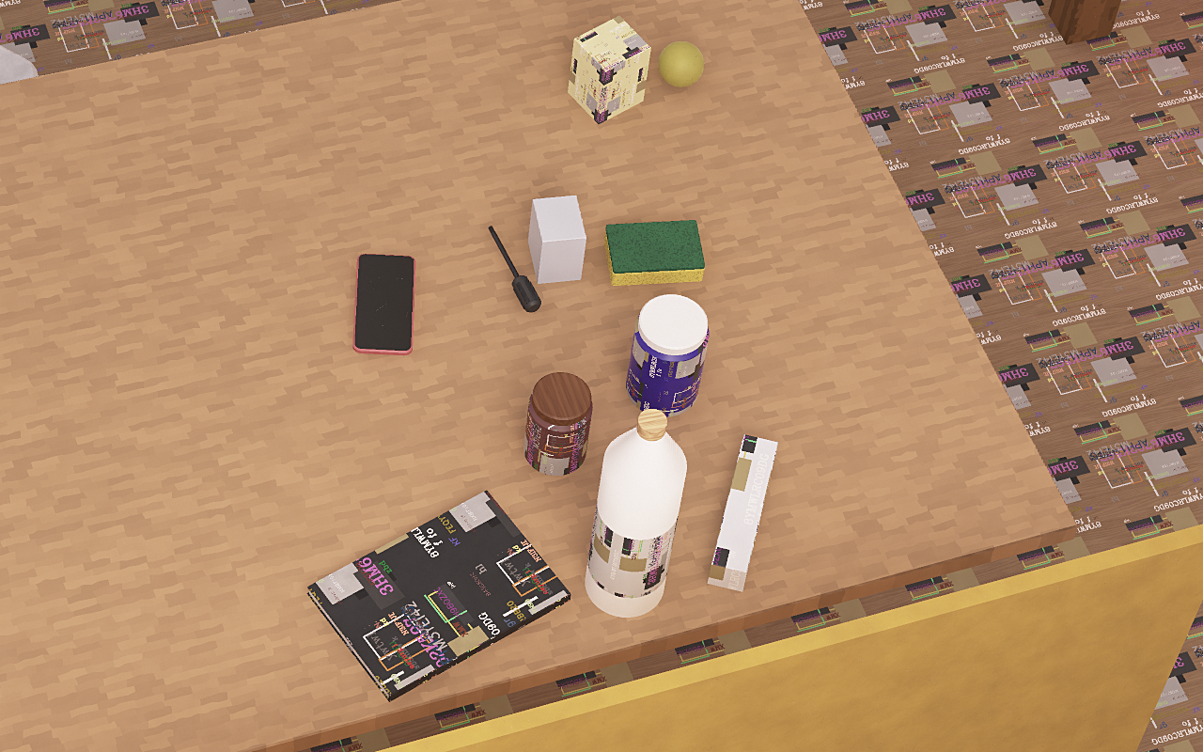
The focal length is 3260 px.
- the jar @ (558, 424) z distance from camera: 3.6 metres
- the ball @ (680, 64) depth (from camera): 4.0 metres
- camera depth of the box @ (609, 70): 3.9 metres
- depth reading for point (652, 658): 4.6 metres
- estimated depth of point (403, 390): 3.7 metres
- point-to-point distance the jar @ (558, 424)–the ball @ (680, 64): 0.6 metres
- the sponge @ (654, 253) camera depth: 3.8 metres
